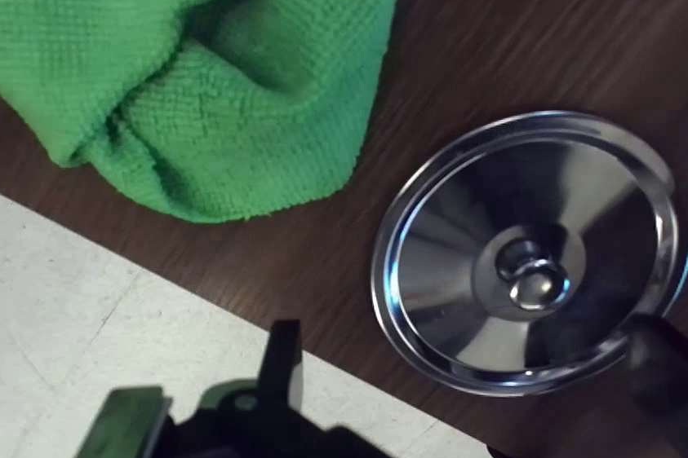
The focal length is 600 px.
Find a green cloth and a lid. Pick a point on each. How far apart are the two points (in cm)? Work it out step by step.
Green cloth: at (189, 82), depth ≈ 14.4 cm
Lid: at (534, 245), depth ≈ 18.3 cm
Gap across the image ≈ 10.1 cm
Depth gap = 18.3 - 14.4 = 3.9 cm
Total distance = √(gap across the image² + depth gap²) = √(10.1² + 3.9²) = 10.8 cm
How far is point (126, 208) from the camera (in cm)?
17.7
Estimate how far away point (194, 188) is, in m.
0.169
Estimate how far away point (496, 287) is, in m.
0.189
